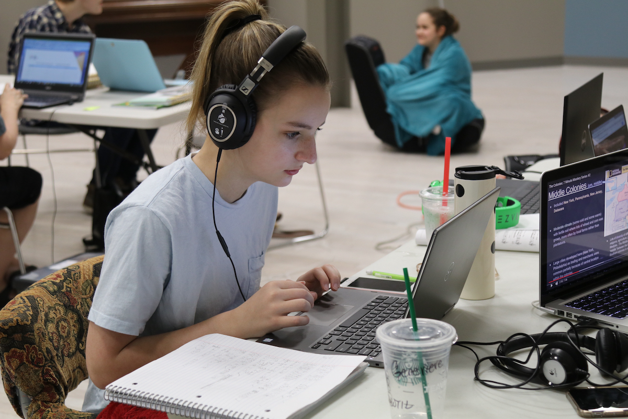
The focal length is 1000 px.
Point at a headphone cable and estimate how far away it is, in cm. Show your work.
Pixel: (215, 226)
Edges: (217, 150), (244, 300)
Apparent span = √((244 − 217)² + (300 − 150)²) = 152 px
Physical span ≈ 21.8 cm
Depth = focal length × physical span / apparent span = 1000 × 21.8 / 152 = 143.4 cm
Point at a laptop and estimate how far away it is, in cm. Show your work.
Pixel: (376, 308)
Edges: (270, 344), (498, 194)
Apparent span = √((498 − 270)² + (344 − 194)²) = 273 px
Physical span ≈ 36.3 cm
Depth = focal length × physical span / apparent span = 1000 × 36.3 / 273 = 133.0 cm
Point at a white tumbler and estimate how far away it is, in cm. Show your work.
Pixel: (486, 251)
Edges: (472, 166), (482, 299)
Apparent span = √((482 − 472)² + (299 − 166)²) = 133 px
Physical span ≈ 19.0 cm
Depth = focal length × physical span / apparent span = 1000 × 19.0 / 133 = 142.9 cm
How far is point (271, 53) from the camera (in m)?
1.343
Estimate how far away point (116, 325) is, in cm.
131.3
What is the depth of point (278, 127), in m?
1.381
